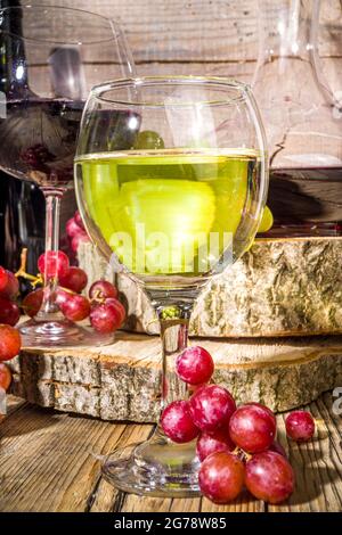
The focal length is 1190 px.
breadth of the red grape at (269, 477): 22mm
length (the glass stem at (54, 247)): 79mm
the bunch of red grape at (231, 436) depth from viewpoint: 506mm
